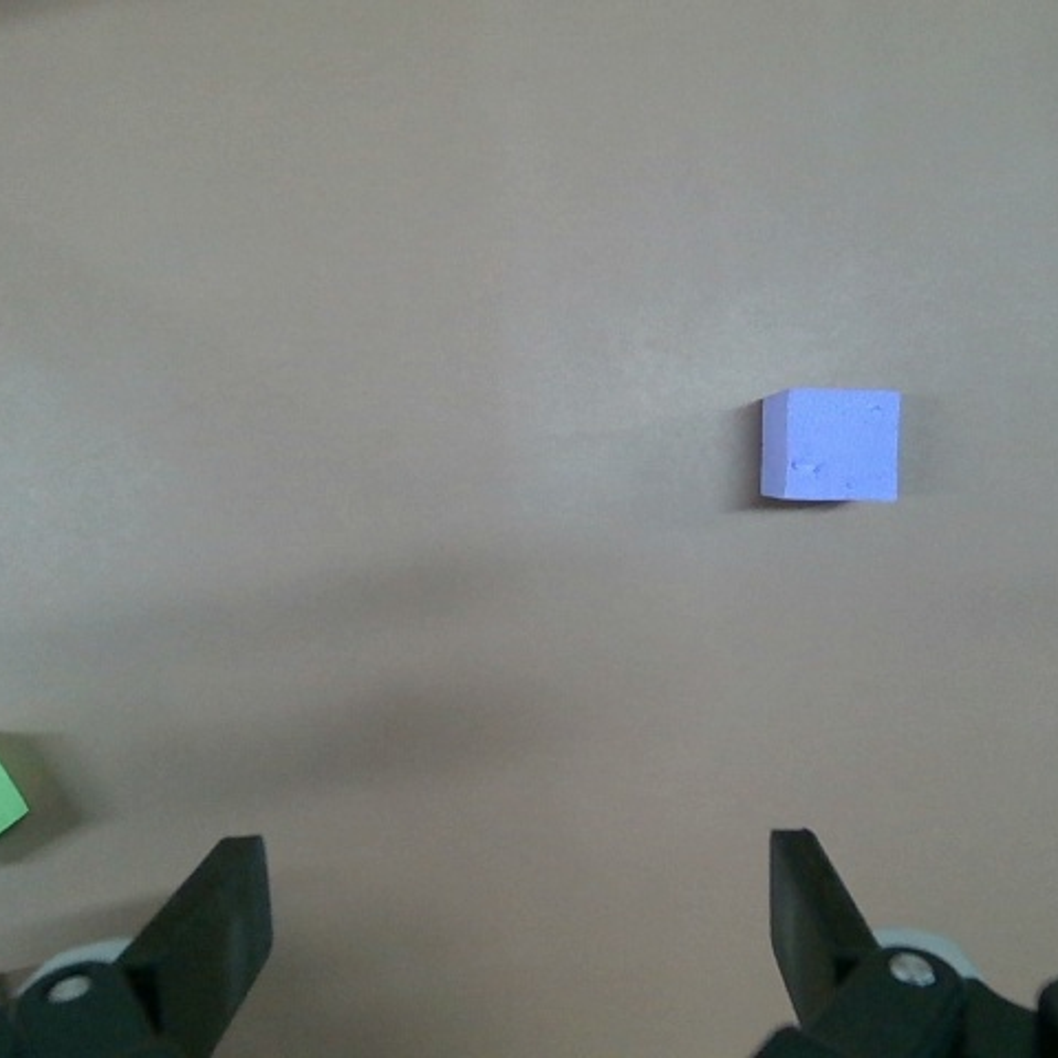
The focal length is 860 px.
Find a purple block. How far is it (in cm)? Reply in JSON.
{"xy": [829, 439], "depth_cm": 45.2}
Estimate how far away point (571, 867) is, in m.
0.527
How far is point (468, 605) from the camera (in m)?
0.516
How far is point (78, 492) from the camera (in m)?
0.508
